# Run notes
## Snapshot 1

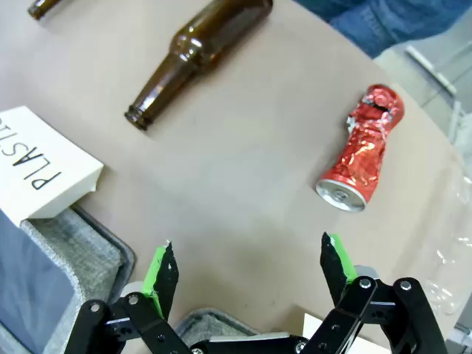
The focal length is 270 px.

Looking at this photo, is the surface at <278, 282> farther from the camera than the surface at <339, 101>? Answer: Nope.
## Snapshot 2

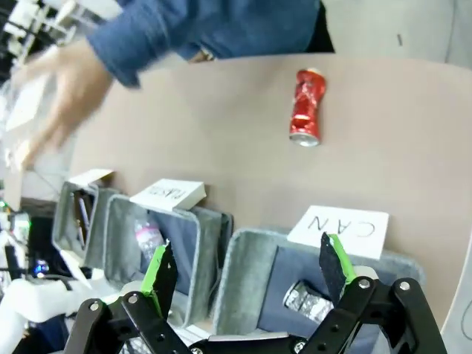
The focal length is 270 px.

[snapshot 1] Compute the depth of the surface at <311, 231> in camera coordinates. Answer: ~0.231 m.
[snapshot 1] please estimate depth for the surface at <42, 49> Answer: ~0.246 m.
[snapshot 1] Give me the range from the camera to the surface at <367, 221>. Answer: ~0.234 m.
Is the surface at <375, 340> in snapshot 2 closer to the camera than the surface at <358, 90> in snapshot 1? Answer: Nope.
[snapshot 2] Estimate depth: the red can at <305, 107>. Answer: ~0.418 m.
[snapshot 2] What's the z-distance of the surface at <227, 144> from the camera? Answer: ~0.546 m.
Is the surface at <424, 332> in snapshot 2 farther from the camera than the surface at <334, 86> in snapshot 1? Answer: Nope.
